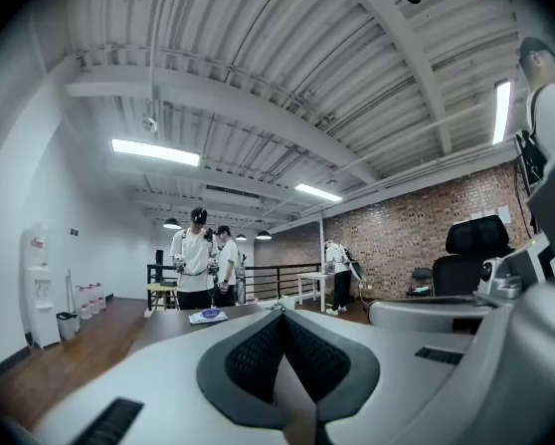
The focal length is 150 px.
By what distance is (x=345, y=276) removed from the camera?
262.6 cm

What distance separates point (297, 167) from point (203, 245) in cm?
247.8

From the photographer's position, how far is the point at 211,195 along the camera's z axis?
3483mm

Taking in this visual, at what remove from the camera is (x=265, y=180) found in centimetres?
363.1

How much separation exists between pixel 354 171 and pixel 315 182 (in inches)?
49.77

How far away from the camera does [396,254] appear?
2.738 meters

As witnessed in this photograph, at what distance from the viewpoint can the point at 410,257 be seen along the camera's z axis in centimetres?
246.9

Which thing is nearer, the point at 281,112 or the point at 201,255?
the point at 201,255

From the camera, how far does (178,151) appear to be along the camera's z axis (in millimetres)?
1596

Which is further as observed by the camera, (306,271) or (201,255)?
(306,271)

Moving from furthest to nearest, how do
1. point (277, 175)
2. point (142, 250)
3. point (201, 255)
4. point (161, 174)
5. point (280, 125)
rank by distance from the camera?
point (142, 250), point (277, 175), point (161, 174), point (280, 125), point (201, 255)

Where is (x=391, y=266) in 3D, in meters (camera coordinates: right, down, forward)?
(2.558, 0.970, 2.784)

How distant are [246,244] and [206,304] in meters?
4.481

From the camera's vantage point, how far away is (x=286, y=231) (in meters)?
6.212

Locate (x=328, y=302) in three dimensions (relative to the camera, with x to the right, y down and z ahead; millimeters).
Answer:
(1265, 1974, 3310)

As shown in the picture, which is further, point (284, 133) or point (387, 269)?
point (387, 269)

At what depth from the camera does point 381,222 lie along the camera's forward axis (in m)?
3.140

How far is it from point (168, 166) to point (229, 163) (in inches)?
48.67

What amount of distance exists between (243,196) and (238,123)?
1969 mm

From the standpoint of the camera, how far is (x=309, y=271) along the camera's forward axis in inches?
183.73

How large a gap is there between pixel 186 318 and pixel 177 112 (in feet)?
7.856

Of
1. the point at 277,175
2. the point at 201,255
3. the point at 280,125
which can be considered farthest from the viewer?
the point at 277,175

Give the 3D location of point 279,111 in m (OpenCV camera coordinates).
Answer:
(0.024, -1.399, 1.661)
